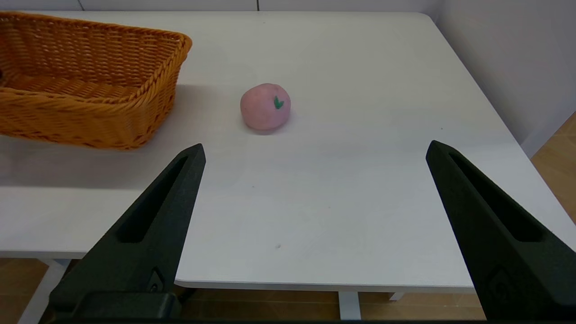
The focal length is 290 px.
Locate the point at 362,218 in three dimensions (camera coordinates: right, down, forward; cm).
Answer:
(9.7, 4.5, 28.4)

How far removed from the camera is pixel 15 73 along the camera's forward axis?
0.426 m

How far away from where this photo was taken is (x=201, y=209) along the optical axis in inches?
11.12

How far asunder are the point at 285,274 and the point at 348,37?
0.501 meters

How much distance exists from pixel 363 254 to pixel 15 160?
1.267 ft

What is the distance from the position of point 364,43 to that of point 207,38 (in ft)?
0.980

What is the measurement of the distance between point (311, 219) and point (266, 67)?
288 mm

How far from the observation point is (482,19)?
471 millimetres

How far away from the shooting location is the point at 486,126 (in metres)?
0.395

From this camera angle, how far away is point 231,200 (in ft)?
0.955

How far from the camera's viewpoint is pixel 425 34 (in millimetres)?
594

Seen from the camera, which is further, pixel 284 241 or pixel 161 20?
pixel 161 20

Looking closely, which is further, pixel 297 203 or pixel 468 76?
pixel 468 76

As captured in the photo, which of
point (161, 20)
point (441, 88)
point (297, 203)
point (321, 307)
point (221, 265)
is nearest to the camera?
point (221, 265)

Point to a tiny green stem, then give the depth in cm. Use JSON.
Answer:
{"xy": [278, 103], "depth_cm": 34.4}

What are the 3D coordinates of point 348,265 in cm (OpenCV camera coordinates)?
(7.4, 8.1, 25.1)

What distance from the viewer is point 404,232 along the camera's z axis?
10.85 inches

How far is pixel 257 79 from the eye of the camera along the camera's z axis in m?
0.443
